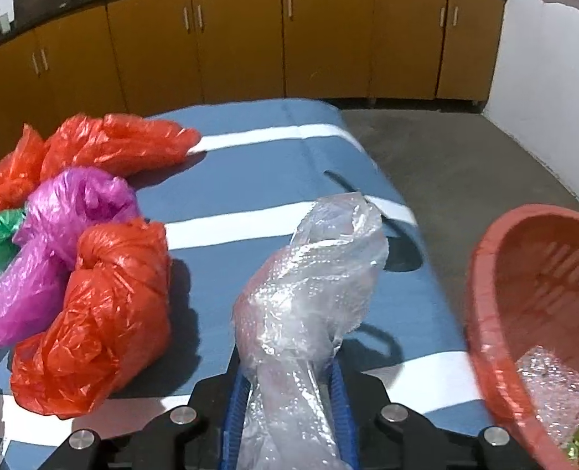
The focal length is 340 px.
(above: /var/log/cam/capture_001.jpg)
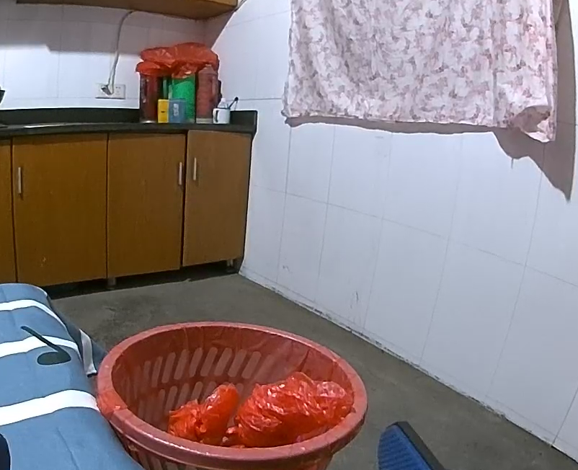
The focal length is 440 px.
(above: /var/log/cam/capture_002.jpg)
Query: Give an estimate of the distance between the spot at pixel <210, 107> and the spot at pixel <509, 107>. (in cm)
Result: Approximately 157.9cm.
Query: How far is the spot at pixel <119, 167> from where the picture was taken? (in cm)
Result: Approximately 178.2cm.
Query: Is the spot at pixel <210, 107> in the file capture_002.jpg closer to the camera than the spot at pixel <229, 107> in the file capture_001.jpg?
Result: No.
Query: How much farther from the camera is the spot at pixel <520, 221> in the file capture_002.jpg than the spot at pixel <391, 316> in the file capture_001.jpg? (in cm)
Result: 104.8cm.
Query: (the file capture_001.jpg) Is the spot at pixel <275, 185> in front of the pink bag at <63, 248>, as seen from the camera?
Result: No.
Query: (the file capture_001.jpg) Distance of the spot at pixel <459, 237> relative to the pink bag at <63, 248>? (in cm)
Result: Approximately 98.6cm.
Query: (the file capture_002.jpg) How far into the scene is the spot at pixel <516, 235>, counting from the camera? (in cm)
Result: Approximately 123.0cm.
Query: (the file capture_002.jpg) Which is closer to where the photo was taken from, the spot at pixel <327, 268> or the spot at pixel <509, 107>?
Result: The spot at pixel <509, 107>.
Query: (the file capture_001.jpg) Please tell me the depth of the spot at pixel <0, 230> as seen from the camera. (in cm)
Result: Approximately 16.8cm.
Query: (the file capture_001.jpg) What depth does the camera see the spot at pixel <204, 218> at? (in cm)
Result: Approximately 23.5cm.
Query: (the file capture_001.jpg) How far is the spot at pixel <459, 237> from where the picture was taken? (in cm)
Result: Approximately 92.2cm.
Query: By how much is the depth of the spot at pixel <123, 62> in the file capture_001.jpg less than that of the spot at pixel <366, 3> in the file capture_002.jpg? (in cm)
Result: 29.5cm.
